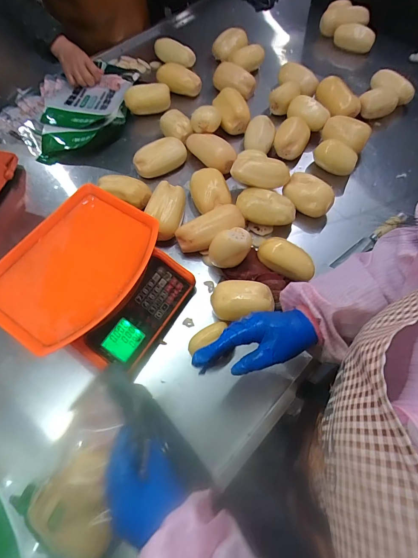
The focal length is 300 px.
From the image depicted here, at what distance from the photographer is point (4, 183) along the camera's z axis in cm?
71.3

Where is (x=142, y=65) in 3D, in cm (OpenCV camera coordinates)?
(-19.9, -64.7, 87.5)

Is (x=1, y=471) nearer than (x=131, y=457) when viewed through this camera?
No

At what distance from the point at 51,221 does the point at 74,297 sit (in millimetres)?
167

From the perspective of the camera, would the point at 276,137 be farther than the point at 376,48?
No

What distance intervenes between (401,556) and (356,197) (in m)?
0.676

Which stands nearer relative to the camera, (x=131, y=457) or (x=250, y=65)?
(x=131, y=457)

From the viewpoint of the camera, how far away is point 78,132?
2.479 feet

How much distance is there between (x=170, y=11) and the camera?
3.573ft

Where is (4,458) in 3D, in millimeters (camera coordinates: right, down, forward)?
(-707, 615, 1091)

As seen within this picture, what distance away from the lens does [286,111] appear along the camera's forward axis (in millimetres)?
790

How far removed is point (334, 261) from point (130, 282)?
431 millimetres

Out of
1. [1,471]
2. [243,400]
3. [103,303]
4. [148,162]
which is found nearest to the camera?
[103,303]

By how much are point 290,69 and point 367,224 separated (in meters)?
0.473

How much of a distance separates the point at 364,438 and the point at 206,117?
0.696 meters

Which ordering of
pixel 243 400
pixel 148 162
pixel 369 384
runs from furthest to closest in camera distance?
1. pixel 148 162
2. pixel 243 400
3. pixel 369 384

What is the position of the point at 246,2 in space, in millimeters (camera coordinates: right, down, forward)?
(133, -964, 997)

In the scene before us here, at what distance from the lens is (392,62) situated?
0.904m

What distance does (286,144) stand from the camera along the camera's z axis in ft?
2.396

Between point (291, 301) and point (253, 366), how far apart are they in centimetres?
11.4

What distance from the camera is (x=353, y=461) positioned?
245mm

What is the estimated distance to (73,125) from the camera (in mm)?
776

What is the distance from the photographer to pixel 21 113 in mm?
806
